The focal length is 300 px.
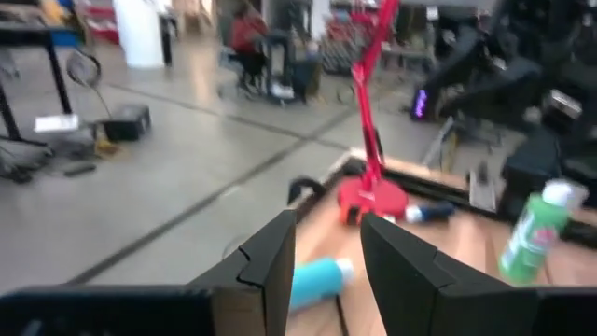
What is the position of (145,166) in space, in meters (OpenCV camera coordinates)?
(-1.252, -0.034, 2.412)

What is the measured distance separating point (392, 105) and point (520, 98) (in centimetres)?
474.4

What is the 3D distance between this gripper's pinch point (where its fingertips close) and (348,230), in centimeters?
46.2

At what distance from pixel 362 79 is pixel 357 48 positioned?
5.926 m

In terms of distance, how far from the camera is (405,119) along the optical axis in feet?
13.659

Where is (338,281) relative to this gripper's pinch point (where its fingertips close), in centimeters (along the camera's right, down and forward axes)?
(3.9, 12.8, 29.1)

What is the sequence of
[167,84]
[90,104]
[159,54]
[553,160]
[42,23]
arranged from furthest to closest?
[159,54], [167,84], [90,104], [42,23], [553,160]

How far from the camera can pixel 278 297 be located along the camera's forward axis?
75 millimetres

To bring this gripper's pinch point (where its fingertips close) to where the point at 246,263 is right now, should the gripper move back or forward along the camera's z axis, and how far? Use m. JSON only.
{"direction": "back", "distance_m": 0.042}

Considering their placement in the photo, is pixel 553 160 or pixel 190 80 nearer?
pixel 553 160

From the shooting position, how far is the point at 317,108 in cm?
430.8

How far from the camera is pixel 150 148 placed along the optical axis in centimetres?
270.6

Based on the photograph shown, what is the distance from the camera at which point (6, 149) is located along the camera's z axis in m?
2.292

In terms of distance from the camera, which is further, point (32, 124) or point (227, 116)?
point (227, 116)

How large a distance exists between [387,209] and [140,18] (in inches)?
224.09

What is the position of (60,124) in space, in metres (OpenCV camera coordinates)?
(-2.081, -0.399, 2.581)

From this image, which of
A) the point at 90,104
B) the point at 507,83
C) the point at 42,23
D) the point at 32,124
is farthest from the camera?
the point at 90,104

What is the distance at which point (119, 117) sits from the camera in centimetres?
274.0

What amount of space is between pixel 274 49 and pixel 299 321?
4.162 metres

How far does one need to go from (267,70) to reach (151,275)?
10.808 ft

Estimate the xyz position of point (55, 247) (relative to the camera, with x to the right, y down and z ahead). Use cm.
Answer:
(-129.7, 40.6, 157.8)

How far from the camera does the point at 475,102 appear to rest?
0.283 metres

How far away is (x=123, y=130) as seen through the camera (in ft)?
8.937

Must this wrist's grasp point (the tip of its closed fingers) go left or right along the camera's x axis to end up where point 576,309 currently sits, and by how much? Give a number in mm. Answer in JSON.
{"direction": "right", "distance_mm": 23}

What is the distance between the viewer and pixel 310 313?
1.284 feet

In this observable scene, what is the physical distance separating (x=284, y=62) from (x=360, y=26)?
2.446 meters

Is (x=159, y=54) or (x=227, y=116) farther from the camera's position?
(x=159, y=54)
